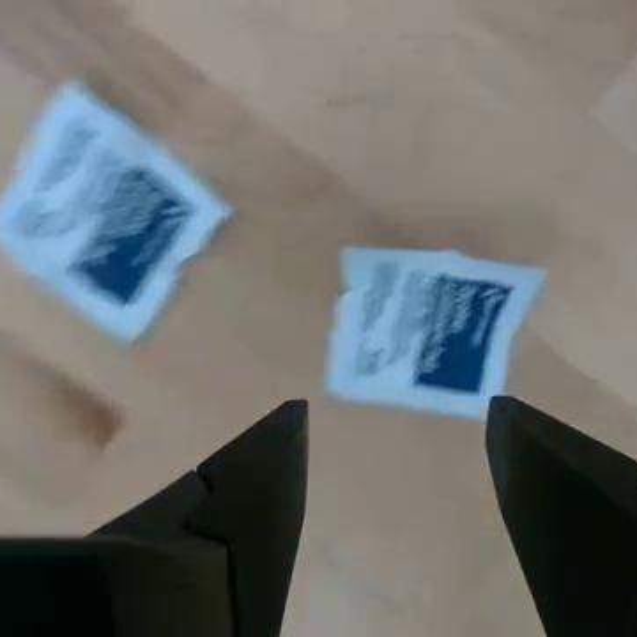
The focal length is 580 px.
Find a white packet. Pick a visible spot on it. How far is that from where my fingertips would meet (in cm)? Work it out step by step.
Where the fingertips would meet: at (395, 419), depth ≈ 10.9 cm
White packet: at (108, 213), depth ≈ 14.6 cm
Forward = object depth - fingertip depth = 14.6 - 10.9 = 3.7 cm
Right of the fingertips ≈ -7.0 cm
Down from the fingertips ≈ -4.6 cm
Total distance = √(forward² + right² + down²) = √(3.7² + (-7.0)² + (-4.6)²) = 9.2 cm
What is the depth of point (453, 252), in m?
0.146
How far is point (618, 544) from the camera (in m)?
0.064
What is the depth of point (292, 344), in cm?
15.8
